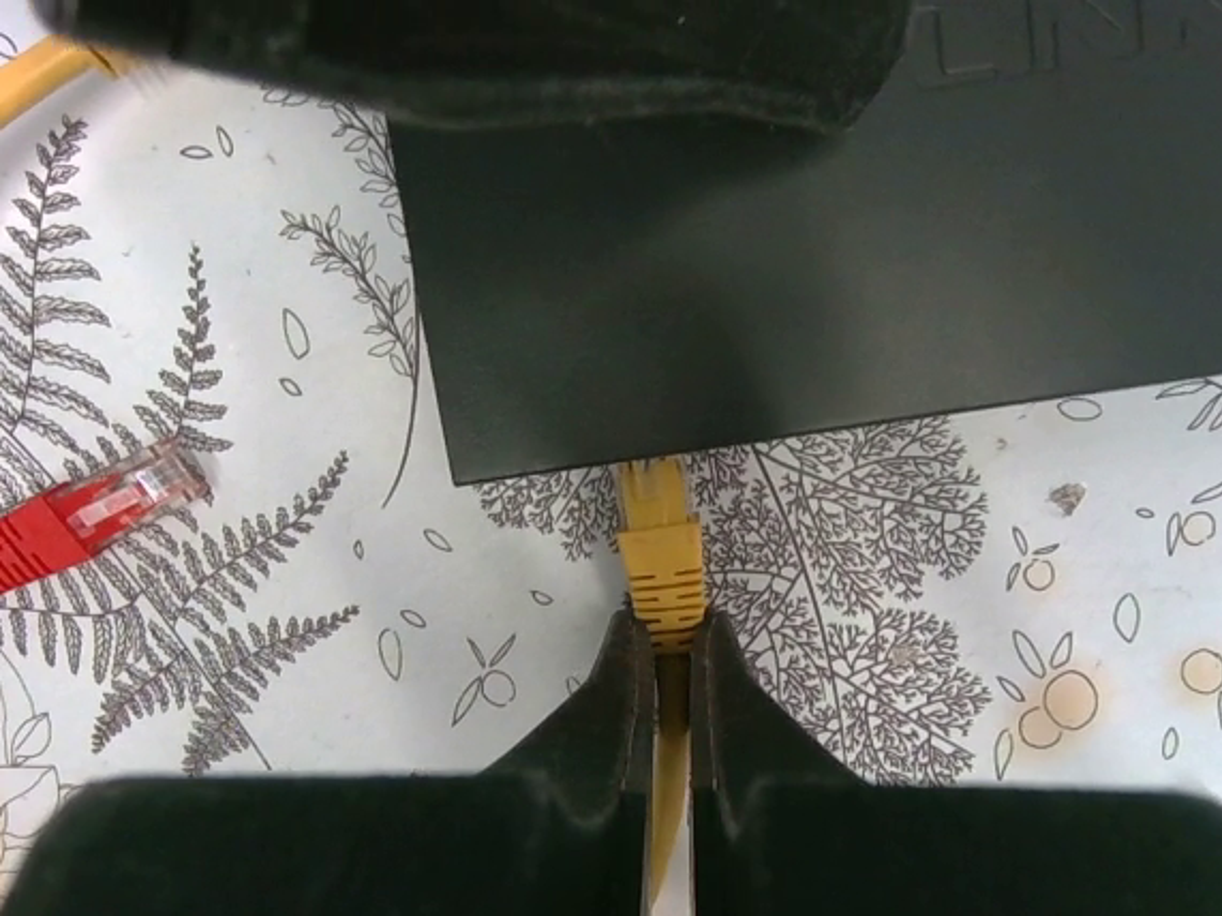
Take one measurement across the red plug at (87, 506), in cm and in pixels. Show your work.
True span ≈ 1.1 cm
Endpoints: (76, 483), (106, 544)
Span in pixels = √((106 − 76)² + (544 − 483)²) = 68 px
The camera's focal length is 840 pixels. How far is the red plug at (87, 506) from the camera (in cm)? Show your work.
Distance = focal length × true span / span in pixels = 840 × 1.1 / 68 = 13.6 cm
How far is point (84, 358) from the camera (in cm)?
14.9
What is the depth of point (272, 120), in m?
0.141
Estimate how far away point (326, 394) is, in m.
0.148
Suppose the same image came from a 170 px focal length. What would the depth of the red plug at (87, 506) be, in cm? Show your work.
Distance = focal length × true span / span in pixels = 170 × 1.1 / 68 = 2.8 cm
